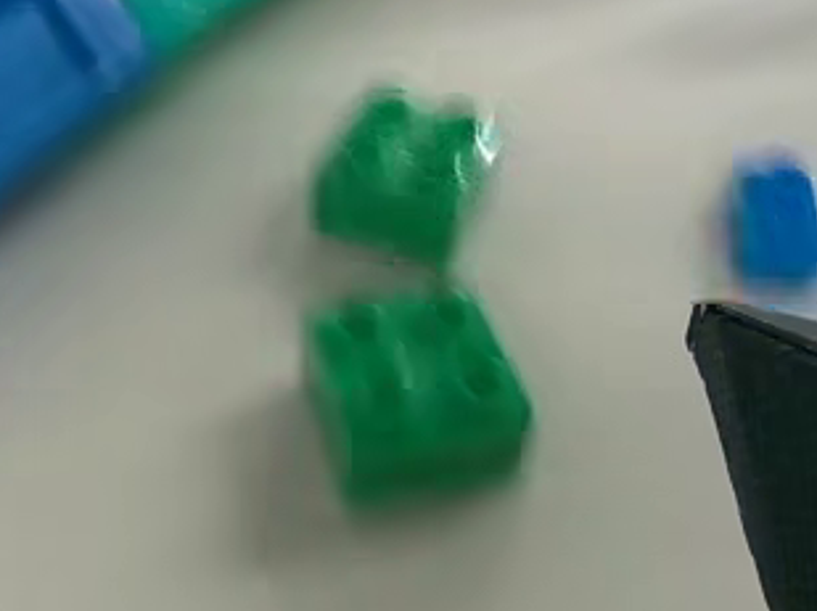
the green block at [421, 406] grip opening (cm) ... 3
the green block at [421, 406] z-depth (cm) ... 16
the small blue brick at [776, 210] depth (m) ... 0.21
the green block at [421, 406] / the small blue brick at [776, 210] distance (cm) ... 10
